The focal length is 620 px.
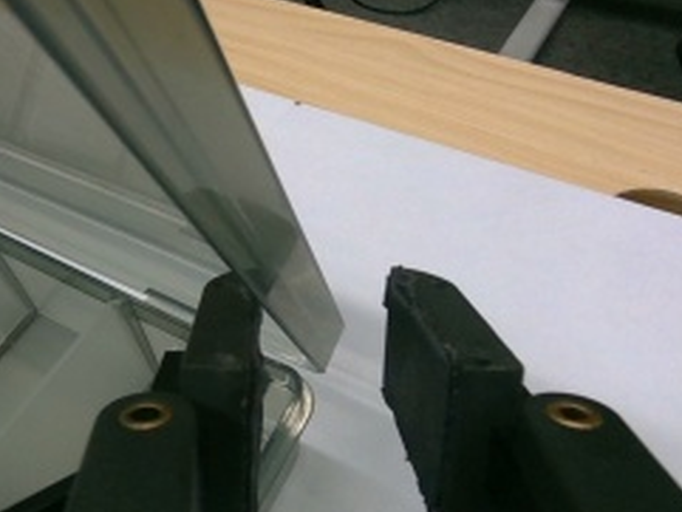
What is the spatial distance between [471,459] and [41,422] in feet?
0.32

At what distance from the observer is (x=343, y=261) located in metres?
0.20

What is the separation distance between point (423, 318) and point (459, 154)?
0.16m

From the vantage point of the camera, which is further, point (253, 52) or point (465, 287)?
point (253, 52)

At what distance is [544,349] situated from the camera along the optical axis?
0.606 feet

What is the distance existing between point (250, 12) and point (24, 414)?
27.2 centimetres

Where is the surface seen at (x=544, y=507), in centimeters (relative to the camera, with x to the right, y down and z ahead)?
(2.1, 2.6, 6.5)

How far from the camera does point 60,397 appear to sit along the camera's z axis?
5.19 inches

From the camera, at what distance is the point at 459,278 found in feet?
0.66

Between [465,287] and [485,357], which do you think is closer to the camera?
[485,357]

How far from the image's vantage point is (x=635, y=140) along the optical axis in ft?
0.92

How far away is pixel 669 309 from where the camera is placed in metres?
0.19

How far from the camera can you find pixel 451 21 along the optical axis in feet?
4.81

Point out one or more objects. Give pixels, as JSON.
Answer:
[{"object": "lid", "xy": [100, 100]}]

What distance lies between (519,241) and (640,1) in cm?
158.1

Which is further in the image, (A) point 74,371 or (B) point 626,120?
(B) point 626,120

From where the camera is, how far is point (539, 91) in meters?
0.30

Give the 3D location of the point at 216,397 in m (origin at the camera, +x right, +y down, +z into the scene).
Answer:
(-0.014, 0.016, 0.068)
